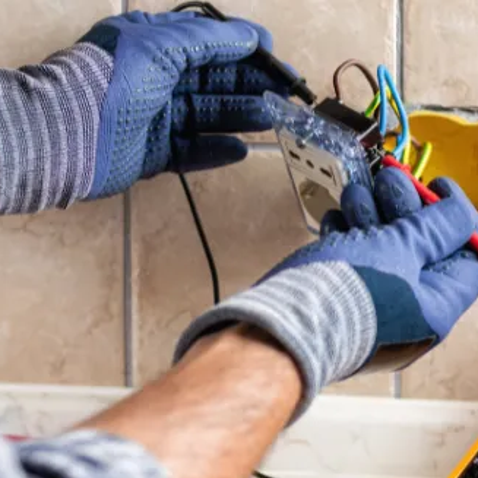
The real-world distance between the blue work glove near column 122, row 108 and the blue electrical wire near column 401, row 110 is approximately 17.4 centimetres.
